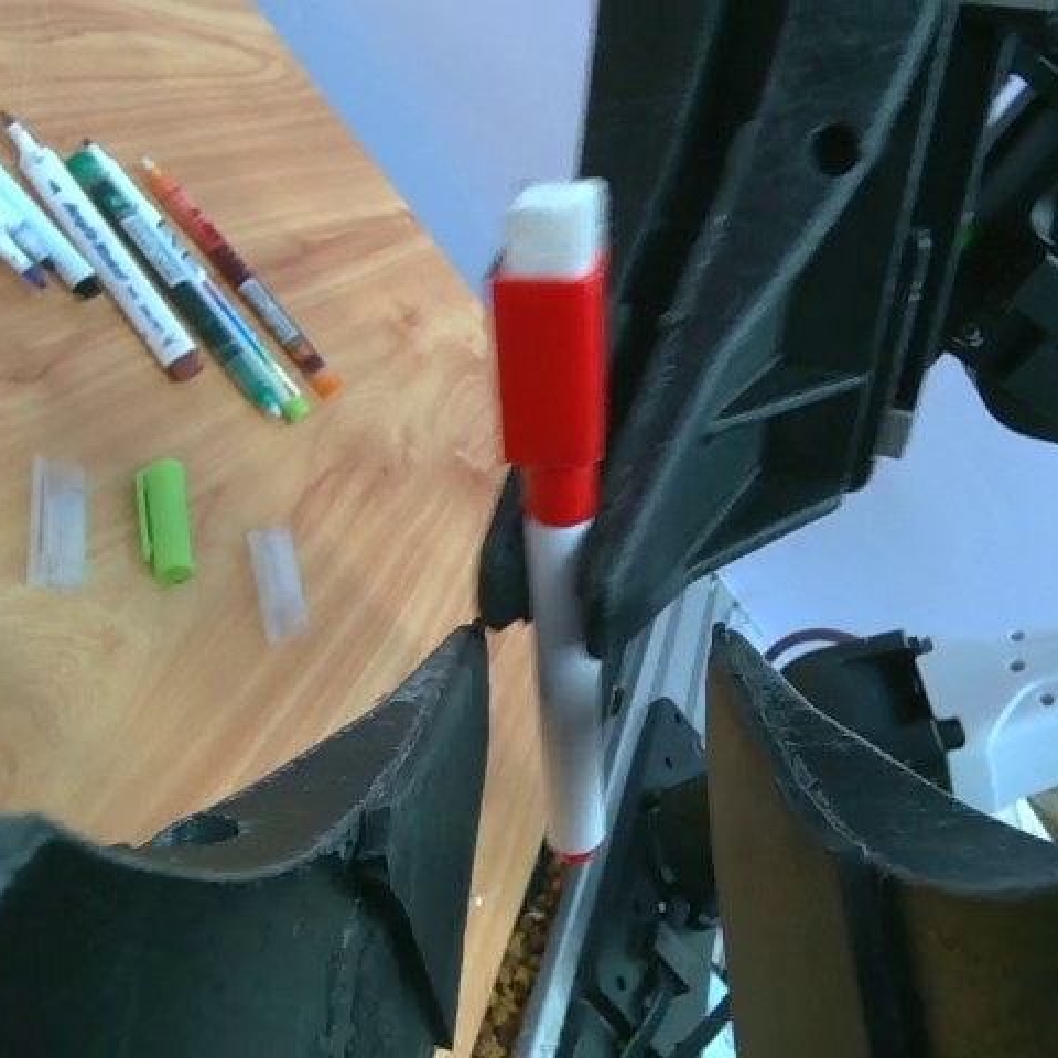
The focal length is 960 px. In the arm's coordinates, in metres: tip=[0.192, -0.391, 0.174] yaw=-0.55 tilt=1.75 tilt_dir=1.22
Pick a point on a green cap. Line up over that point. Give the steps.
Green cap: at (162, 479)
Going straight down, the gripper lands at: (38, 998)
Offset right in the picture ≈ -0.043 m, ignoring height (the point only appears right of the landing spot because of the viewpoint)
Offset up in the picture ≈ 0.151 m
Picture right, in the arm's axes = (cos(yaw), sin(yaw)) = (cos(-0.55), sin(-0.55)) = (0.853, -0.523)
Picture up, in the arm's axes = (-sin(yaw), cos(yaw)) = (0.523, 0.853)
Move = offset right × picture right + offset up × picture up = -0.043 × (0.853, -0.523) + 0.151 × (0.523, 0.853) = (0.042, 0.151) m
Target = tip + move = (0.192, -0.391) + (0.042, 0.151) = (0.234, -0.240) m
Distance to move = √(0.042² + 0.151²) = 0.157 m
Lined up before moving (within 0.02 m)? 0.157 ≥ 0.02, so no
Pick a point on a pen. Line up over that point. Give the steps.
Pen: at (168, 192)
Going straight down, the gripper lands at: (38, 998)
Offset right in the picture ≈ -0.107 m, ignoring height (the point only appears right of the landing spot because of the viewpoint)
Offset up in the picture ≈ 0.295 m
Picture right, in the arm's axes = (cos(yaw), sin(yaw)) = (cos(-0.55), sin(-0.55)) = (0.853, -0.523)
Picture up, in the arm's axes = (-sin(yaw), cos(yaw)) = (0.523, 0.853)
Move = offset right × picture right + offset up × picture up = -0.107 × (0.853, -0.523) + 0.295 × (0.523, 0.853) = (0.063, 0.308) m
Target = tip + move = (0.192, -0.391) + (0.063, 0.308) = (0.255, -0.083) m
Distance to move = √(0.063² + 0.308²) = 0.314 m
Lined up before moving (within 0.02 m)? 0.314 ≥ 0.02, so no
